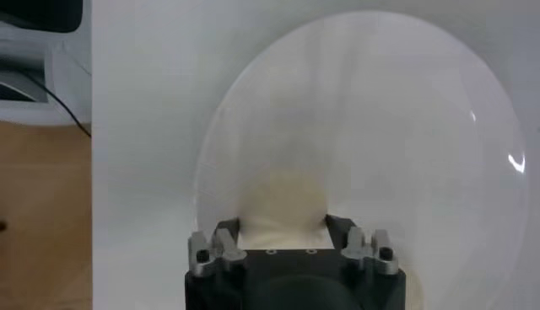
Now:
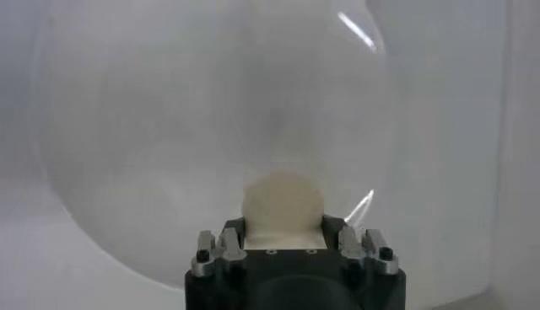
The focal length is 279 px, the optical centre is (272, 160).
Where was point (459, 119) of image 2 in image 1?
out of view
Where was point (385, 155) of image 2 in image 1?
[508, 236]
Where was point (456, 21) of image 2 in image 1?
out of view
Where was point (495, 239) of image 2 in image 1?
out of view
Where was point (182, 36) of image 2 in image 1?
[324, 115]
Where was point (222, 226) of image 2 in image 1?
hidden
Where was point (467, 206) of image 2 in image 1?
out of view
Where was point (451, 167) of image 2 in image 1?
out of view
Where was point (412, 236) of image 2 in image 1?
out of view
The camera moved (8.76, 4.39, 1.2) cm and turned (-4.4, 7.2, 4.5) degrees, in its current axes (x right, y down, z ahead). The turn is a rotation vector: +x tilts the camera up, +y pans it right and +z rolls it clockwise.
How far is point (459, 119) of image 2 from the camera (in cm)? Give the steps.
Match in image 1: out of view, so can't triangulate
Depth ≈ 34.1 cm
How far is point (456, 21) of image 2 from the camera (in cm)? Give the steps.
Match in image 1: out of view, so can't triangulate
Depth ≈ 32.2 cm
